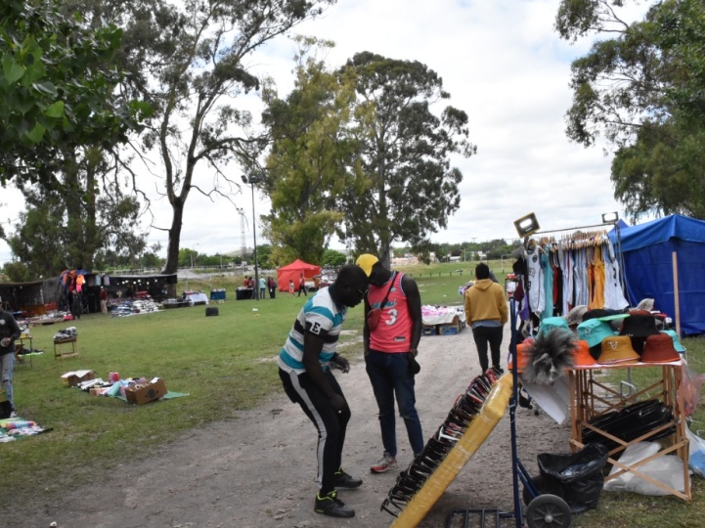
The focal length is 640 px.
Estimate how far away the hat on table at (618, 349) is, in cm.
466.4
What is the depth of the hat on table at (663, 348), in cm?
459.8
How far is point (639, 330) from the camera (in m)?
4.64
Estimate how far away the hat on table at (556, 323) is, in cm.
500.8
